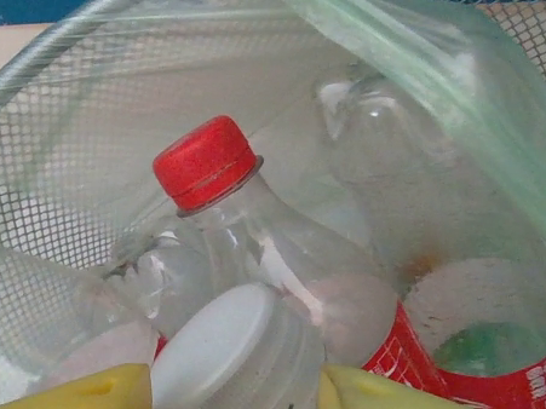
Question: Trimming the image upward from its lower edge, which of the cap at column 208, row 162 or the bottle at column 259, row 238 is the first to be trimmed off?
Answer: the bottle

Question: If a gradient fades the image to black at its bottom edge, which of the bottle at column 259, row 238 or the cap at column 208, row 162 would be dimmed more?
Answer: the bottle

